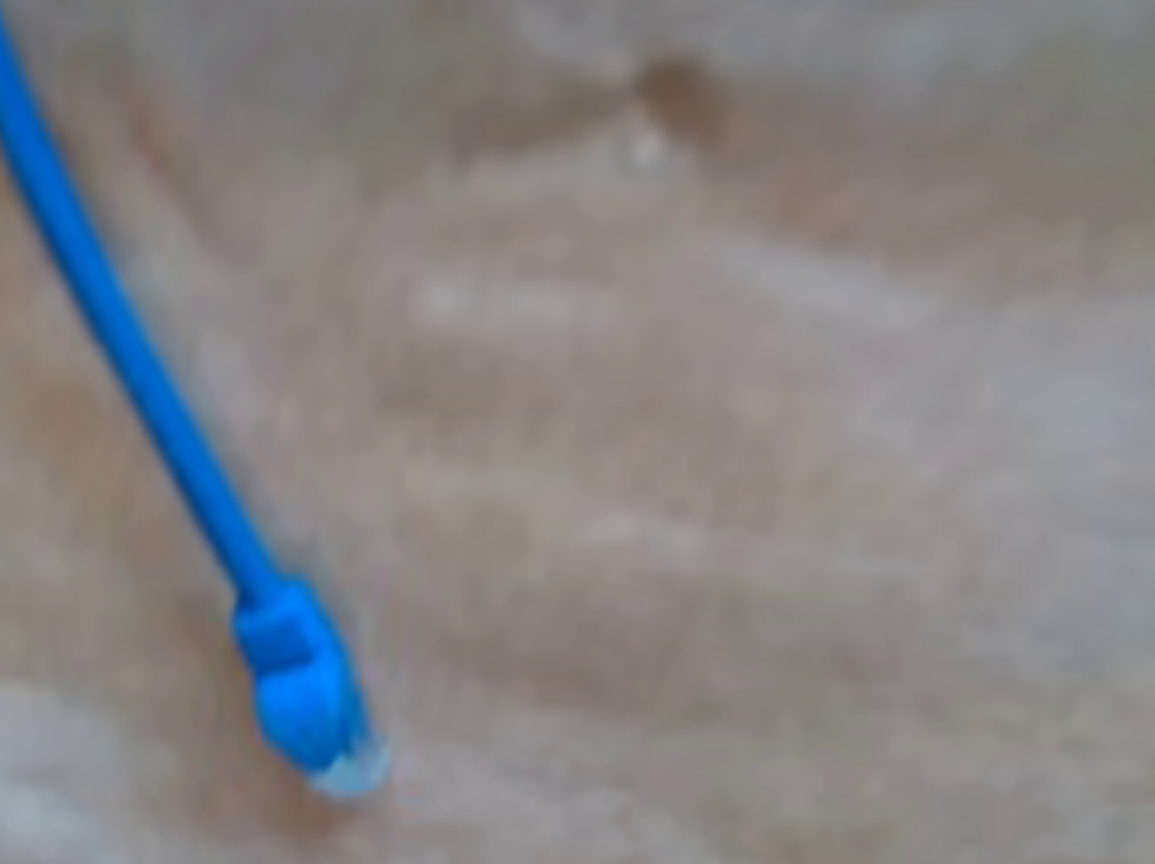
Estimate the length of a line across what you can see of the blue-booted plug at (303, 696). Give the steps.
Actual span ≈ 1.5 cm
Endpoints: (256, 715), (354, 677)
Apparent span = √((354 - 256)² + (715 - 677)²) = 105 px
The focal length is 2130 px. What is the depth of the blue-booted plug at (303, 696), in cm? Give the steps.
Depth = focal length × actual span / apparent span = 2130 × 1.5 / 105 = 30.4 cm
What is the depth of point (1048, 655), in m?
0.329
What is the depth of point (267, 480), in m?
0.311
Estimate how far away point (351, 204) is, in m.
0.289
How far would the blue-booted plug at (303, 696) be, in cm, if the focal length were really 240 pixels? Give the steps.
Depth = focal length × actual span / apparent span = 240 × 1.5 / 105 = 3.4 cm
